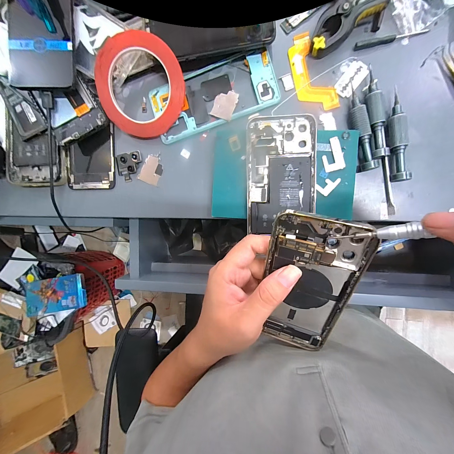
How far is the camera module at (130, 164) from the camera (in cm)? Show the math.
Opposite edges: (129, 152), (129, 182)
Physical span parallel to the image plane ≈ 4.1 cm
Span in the image = 182 - 152 = 30 px
Focal length ≈ 200 px
Depth = focal length · physical span / span in the image = 200 · 4.1 / 30 = 27.3 cm
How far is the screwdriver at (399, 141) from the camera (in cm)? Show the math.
Opposite edges: (395, 89), (402, 181)
Physical span parallel to the image plane ≈ 10.6 cm
Span in the image = √((402 - 395)² + (181 - 89)²) = 92 px
Depth = focal length · physical span / span in the image = 200 · 10.6 / 92 = 23.0 cm
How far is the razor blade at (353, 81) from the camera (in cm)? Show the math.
Opposite edges: (362, 62), (336, 93)
Physical span parallel to the image plane ≈ 4.8 cm
Span in the image = √((362 - 336)² + (93 - 62)²) = 40 px
Depth = focal length · physical span / span in the image = 200 · 4.8 / 40 = 24.0 cm
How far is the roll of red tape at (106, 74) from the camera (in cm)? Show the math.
Opposite edges: (140, 30), (140, 138)
Physical span parallel to the image plane ≈ 13.5 cm
Span in the image = 138 - 30 = 108 px
Depth = focal length · physical span / span in the image = 200 · 13.5 / 108 = 25.0 cm
